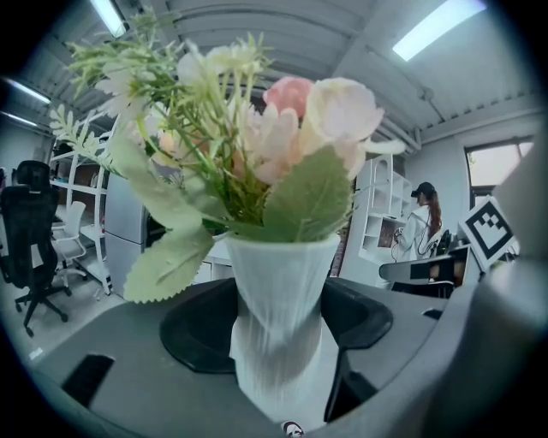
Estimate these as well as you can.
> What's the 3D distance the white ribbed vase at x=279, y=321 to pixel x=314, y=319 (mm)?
About 26 mm.
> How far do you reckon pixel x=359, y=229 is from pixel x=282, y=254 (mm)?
Straight line: 1646 mm.
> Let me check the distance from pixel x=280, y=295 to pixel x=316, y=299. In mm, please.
Estimated: 27 mm.
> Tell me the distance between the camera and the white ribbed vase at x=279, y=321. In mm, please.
Close to 64 mm.
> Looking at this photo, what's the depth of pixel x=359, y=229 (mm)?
Looks like 1368 mm.
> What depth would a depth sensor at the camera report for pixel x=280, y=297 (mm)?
About 61 mm.
